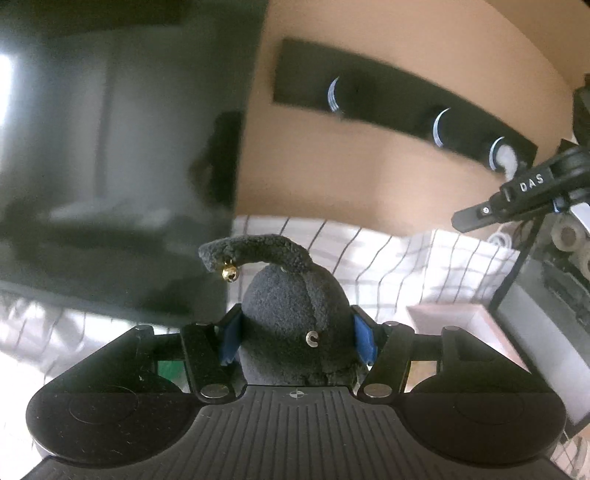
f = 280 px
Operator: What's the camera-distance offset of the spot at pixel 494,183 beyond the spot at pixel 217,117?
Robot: About 21.5 cm.
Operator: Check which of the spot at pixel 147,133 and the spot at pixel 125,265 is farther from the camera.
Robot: The spot at pixel 125,265.
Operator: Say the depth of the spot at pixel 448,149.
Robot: About 34.5 cm.
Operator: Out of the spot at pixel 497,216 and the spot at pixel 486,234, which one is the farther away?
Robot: The spot at pixel 486,234.
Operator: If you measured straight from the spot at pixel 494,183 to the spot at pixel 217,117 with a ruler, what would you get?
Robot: About 48.2 cm.
